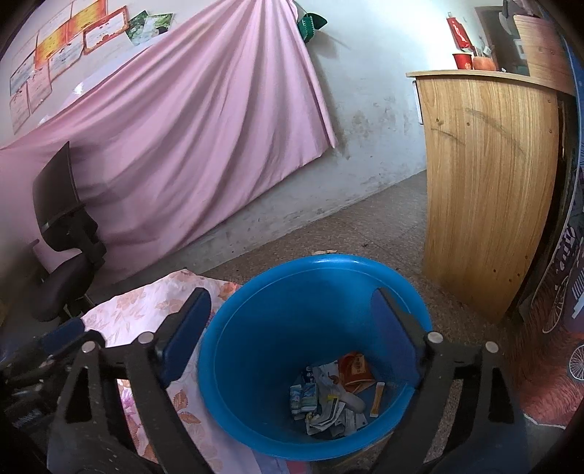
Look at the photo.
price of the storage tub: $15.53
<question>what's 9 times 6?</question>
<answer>54</answer>
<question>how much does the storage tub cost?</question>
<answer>$15.53</answer>
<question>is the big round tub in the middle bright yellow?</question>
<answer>no, the round tub is blue.</answer>
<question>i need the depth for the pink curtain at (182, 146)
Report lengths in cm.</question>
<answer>Roughly 85.2 centimetres.</answer>
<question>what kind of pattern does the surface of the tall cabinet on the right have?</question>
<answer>wood grain</answer>
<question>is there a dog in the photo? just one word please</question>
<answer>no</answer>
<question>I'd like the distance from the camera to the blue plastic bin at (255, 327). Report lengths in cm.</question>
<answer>The blue plastic bin at (255, 327) sits about 30.8 centimetres away.</answer>
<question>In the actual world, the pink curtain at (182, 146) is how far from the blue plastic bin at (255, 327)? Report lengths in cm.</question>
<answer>Roughly 85.9 centimetres.</answer>
